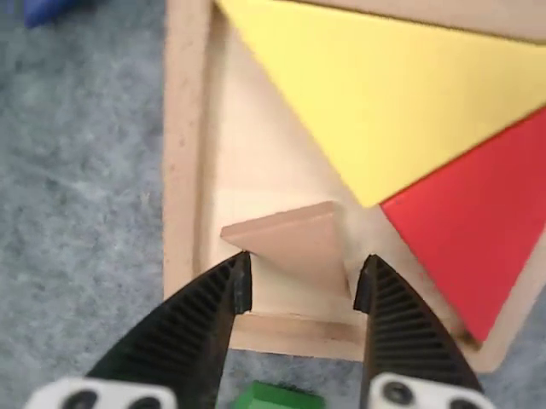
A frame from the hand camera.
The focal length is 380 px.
Give me the depth of the red triangle at (469,230). In inches, please. Roughly is fine. Tell me briefly.
Roughly 5 in.
Is the point at (463,83) located more distant from the camera compared to the small wood-coloured triangle at (294,243)? Answer yes or no.
No.
What's the z-distance of the point at (292,98) from the camera? In inches, please. Roughly is fine. Tell me briefly.
That's 4 in.
What's the depth to the point at (168,335)? In inches, please. Roughly is fine. Tell me briefly.
Depth: 4 in.
So how far away from us is the point at (37,230) in this picture? In inches, please. Roughly is fine. Tell me briefly.
5 in, roughly.
Depth comparison between the point at (107,135) and the point at (381,37): which is farther? Tell me briefly.
The point at (107,135), by depth.
How far off is the point at (19,106) from whoever took this picture? In inches, please. Roughly is fine. Tell me briefly.
Roughly 4 in from the viewpoint.
I'd like to know the distance between the point at (168,335) and the red triangle at (469,230). In inches, please. Roughly is fine. Tell me briefly.
Looks like 3 in.
